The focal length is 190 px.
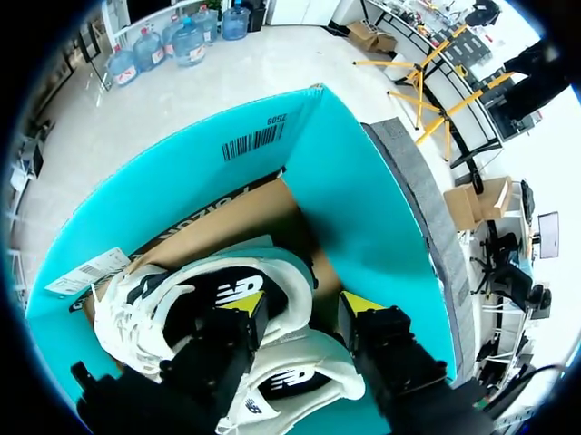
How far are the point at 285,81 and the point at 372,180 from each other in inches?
60.34

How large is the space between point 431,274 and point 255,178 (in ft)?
0.559

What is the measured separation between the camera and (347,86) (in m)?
1.327

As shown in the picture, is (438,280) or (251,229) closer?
(438,280)

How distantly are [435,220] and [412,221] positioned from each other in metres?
0.300

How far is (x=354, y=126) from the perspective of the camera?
3.61 inches

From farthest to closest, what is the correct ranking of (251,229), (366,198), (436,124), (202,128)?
(436,124)
(251,229)
(366,198)
(202,128)

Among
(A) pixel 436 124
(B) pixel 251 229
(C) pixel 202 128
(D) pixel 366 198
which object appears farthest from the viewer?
(A) pixel 436 124

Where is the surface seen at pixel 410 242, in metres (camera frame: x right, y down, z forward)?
(0.062, 0.011, 0.099)

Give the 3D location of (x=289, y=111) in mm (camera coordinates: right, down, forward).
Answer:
(-9, -65, 97)

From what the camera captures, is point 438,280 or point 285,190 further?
point 285,190

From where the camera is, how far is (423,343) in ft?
0.406

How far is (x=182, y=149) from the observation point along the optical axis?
7.5 cm

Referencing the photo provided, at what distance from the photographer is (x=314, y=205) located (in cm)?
18.9

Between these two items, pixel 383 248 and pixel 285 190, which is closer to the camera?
pixel 383 248

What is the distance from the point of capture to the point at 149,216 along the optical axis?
0.109 m

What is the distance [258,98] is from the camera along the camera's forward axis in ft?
3.586

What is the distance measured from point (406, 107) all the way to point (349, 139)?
2107 millimetres

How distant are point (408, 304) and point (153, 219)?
21.6 centimetres

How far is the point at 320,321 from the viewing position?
0.222 meters

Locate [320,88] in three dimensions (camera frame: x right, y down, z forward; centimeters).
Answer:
(0.9, -7.7, 8.9)

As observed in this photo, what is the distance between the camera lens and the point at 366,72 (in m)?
1.460

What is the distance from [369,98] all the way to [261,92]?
95.0 cm
